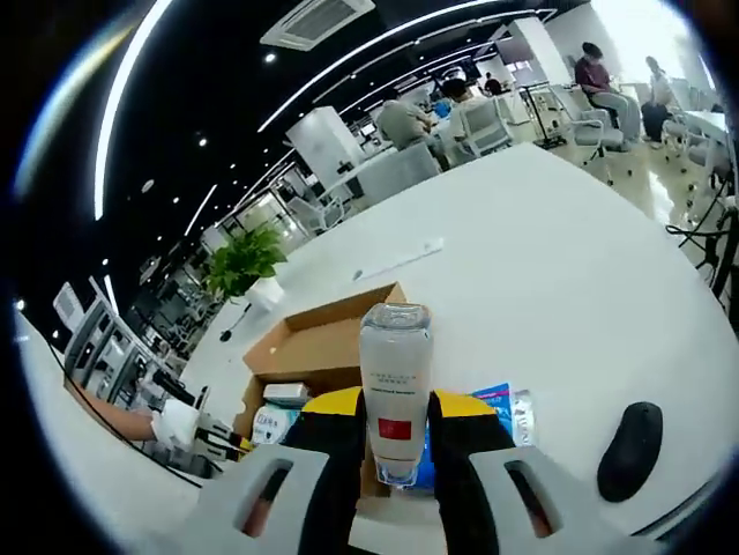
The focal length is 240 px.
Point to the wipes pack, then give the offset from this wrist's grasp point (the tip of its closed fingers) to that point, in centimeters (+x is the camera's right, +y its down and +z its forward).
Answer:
(499,399), offset (9.2, 5.2, 6.4)

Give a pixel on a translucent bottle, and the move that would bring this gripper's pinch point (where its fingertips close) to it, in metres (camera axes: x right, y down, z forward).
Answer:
(395, 353), offset (-0.009, -0.029, -0.039)

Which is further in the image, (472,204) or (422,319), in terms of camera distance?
(472,204)

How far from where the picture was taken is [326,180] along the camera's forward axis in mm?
5309

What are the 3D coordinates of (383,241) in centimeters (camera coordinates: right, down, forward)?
(-1.3, -13.5, 77.1)

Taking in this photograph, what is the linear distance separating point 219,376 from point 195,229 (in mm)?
6185

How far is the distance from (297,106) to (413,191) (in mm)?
4881

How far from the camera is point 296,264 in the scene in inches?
46.57

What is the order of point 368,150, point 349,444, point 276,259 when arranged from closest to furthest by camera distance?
point 349,444, point 276,259, point 368,150

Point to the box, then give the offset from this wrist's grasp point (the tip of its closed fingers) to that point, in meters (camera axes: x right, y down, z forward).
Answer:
(329, 341), offset (-0.111, 0.044, 0.273)

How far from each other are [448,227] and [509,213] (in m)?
0.167

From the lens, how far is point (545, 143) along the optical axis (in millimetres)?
2419

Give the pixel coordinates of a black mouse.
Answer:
[628,449]

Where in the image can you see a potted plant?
(245, 264)

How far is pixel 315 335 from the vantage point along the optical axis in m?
0.457

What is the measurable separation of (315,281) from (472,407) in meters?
0.814

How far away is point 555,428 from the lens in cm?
17.9

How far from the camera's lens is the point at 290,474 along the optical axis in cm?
4.6

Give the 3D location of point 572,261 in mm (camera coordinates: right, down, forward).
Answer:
(300, -35, 315)

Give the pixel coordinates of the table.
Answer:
(543,265)

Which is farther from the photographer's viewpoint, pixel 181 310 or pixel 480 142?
pixel 181 310

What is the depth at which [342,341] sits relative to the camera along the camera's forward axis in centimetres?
38.1

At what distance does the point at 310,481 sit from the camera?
45 millimetres
